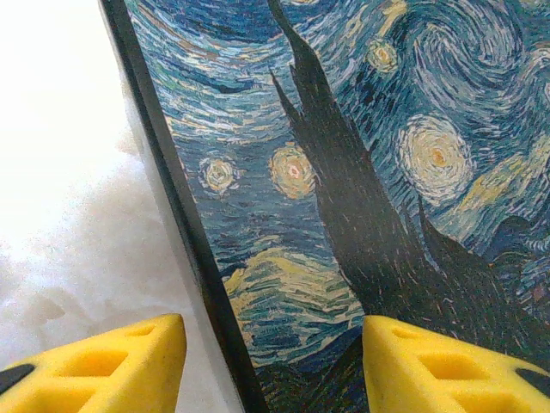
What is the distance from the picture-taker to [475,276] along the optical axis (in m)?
0.111

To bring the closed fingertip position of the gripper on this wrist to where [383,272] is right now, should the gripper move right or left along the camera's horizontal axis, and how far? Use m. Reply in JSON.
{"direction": "right", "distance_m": 0.033}

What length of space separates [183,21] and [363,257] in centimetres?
8.1

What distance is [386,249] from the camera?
10.1cm

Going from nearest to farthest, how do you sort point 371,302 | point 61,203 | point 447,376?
point 447,376 → point 371,302 → point 61,203

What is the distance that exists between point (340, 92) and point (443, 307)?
0.245 ft

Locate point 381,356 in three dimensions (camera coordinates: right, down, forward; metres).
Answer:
(0.026, 0.034, 0.077)

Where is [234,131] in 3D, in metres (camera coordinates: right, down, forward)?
(-0.009, -0.021, 0.089)

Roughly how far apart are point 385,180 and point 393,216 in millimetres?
11

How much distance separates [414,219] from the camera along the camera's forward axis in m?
0.107

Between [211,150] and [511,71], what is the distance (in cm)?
12.9

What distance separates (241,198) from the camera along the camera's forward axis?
0.285ft

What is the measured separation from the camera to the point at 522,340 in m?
0.112

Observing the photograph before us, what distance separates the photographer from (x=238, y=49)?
0.093 meters

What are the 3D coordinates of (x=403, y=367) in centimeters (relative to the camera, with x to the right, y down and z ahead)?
(2.6, 3.1, 6.6)

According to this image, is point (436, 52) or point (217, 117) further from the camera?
point (436, 52)

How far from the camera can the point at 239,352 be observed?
0.084 m

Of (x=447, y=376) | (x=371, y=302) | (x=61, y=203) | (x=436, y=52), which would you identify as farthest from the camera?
(x=61, y=203)

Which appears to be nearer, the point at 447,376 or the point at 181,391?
the point at 447,376

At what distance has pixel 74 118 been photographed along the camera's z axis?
15.9 cm

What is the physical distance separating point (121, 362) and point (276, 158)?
61 mm

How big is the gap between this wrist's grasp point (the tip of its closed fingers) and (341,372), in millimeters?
22

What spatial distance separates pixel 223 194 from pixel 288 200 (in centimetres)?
1.8

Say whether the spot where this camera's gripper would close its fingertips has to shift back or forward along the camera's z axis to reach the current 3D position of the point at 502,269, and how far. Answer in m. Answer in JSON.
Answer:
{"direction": "forward", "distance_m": 0.021}

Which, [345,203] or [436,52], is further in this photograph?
[436,52]

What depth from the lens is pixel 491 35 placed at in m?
0.135

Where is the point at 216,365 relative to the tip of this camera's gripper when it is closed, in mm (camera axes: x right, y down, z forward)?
(-26, 40, 68)
